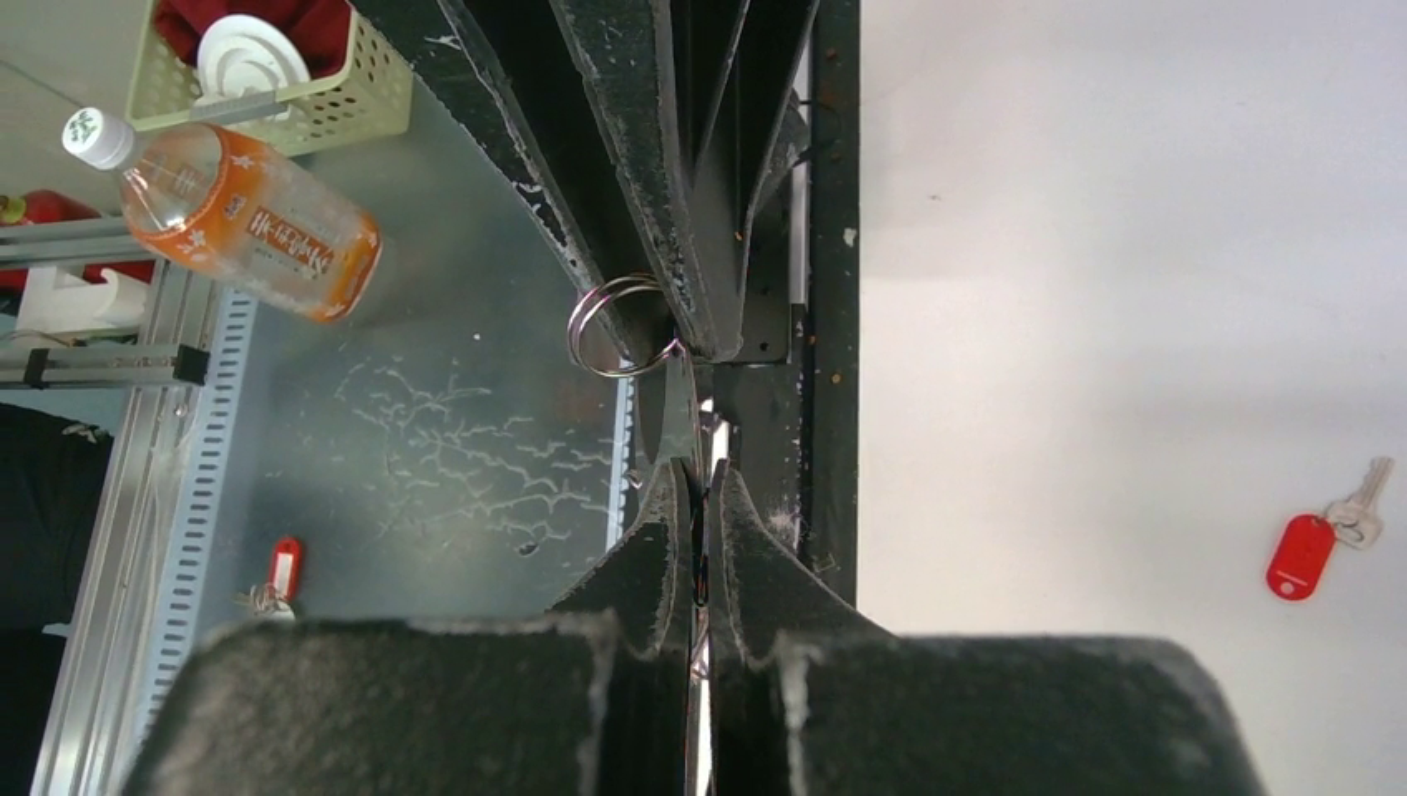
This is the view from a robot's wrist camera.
<question>Can you tell how far the red key is from the camera?</question>
<answer>Approx. 384 mm.</answer>
<question>Can you tell how far the orange-labelled bottle is from the camera?</question>
<answer>Approx. 448 mm.</answer>
<question>Quick one: is the orange-labelled bottle under 200 mm wide?</question>
<answer>Yep.</answer>
